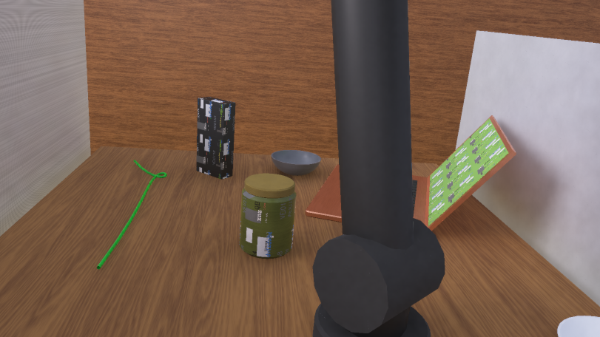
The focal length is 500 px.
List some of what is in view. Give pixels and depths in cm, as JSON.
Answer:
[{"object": "box", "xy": [215, 137], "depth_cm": 113.8}, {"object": "bowl", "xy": [295, 159], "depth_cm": 129.4}, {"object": "jar", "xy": [267, 216], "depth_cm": 77.9}]

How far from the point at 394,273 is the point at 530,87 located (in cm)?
72.5

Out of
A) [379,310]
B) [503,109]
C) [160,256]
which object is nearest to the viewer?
[379,310]

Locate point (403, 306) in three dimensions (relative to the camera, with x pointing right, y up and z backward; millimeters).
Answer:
(113, -151, -545)

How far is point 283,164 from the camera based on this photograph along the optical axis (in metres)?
1.19

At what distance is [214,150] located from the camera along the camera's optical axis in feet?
3.77

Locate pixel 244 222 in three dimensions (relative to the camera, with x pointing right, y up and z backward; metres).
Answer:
(-0.089, -0.087, -0.802)

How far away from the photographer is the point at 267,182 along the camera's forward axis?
803 mm

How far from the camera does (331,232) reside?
0.93 metres

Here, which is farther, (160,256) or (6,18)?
(6,18)

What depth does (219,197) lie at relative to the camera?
104.7cm

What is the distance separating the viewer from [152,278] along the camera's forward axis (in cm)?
72.4

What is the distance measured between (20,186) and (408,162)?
0.76 meters

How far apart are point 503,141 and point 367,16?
0.55m

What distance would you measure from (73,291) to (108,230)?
0.19 metres

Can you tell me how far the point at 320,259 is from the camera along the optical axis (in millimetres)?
573

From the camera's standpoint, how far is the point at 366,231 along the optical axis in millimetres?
543

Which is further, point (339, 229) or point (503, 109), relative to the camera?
point (503, 109)
